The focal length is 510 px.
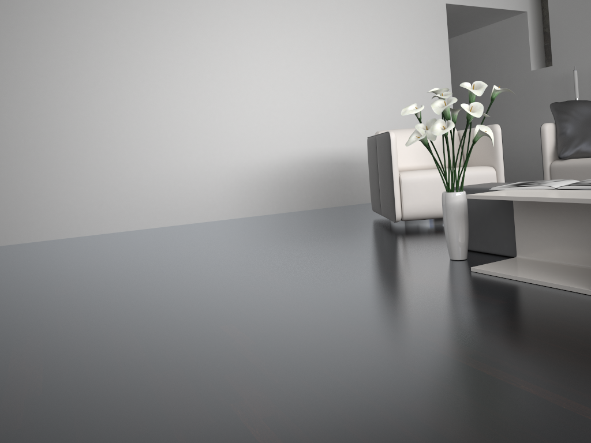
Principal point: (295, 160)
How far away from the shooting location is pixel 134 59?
14.6 feet

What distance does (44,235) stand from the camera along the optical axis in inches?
162

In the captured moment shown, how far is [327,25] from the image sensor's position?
5336 millimetres

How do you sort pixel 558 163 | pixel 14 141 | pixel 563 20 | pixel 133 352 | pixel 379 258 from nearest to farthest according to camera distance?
pixel 133 352, pixel 379 258, pixel 558 163, pixel 14 141, pixel 563 20

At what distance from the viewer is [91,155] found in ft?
14.0

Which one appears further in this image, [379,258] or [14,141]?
[14,141]

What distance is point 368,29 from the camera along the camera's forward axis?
18.3 ft

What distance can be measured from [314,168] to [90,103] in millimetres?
2206

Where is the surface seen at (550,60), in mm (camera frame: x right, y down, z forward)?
(3383, -1321, 6731)

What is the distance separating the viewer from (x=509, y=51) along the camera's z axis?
6.98 metres

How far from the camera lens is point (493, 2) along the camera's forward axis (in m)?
6.42

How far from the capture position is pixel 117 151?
4372mm

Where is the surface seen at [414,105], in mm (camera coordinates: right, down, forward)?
(534, -246, 2287)

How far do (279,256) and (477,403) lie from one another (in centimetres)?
177

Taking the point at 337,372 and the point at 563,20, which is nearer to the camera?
the point at 337,372

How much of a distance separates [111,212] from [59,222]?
0.41 m

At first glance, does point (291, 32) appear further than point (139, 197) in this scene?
Yes

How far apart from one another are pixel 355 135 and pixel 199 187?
1.78 meters

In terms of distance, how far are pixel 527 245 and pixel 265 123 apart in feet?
10.4

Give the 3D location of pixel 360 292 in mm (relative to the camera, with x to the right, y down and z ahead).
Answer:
(240, 488, 1875)

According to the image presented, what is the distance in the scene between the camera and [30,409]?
1.10 metres

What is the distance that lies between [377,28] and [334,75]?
797 mm

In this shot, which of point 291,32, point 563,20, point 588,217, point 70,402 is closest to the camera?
point 70,402
